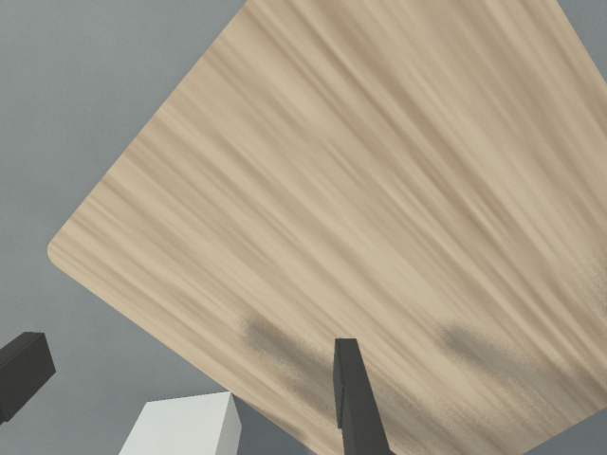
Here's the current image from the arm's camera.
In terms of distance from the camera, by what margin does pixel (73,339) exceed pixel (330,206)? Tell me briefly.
Around 1.0 inches deeper.
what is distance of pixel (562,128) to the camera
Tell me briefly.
5.4 inches or so.
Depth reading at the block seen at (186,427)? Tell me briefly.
6.6 inches, roughly.
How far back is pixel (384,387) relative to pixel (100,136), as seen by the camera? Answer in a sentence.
It's 1.8 inches deeper.
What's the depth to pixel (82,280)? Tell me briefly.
Maybe 6.3 inches.
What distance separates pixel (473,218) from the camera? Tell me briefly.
About 5.9 inches from the camera.
